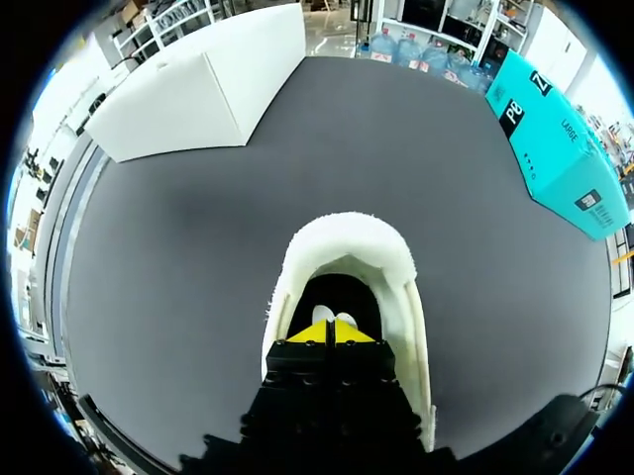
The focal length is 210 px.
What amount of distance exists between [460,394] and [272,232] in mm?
247

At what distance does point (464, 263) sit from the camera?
175 mm

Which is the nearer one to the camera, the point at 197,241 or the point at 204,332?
the point at 204,332

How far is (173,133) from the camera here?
18.7 cm

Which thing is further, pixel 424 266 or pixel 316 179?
pixel 316 179

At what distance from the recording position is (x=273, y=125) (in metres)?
0.232

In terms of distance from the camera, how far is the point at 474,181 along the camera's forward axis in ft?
0.674

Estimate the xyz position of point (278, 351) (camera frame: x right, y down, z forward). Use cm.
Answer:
(-2.2, 4.4, 7.5)

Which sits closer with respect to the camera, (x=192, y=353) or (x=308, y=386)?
(x=308, y=386)

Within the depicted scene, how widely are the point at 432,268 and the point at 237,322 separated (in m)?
0.183

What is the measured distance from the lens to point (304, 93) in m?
0.255

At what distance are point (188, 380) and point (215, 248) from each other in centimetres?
14.6

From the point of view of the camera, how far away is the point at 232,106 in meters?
0.162

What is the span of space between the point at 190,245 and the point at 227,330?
3.79 inches

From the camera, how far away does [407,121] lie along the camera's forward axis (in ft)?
0.770

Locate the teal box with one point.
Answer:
(555, 139)

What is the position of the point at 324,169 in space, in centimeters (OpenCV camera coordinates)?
(-0.8, -7.7, 20.7)

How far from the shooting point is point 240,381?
0.145m
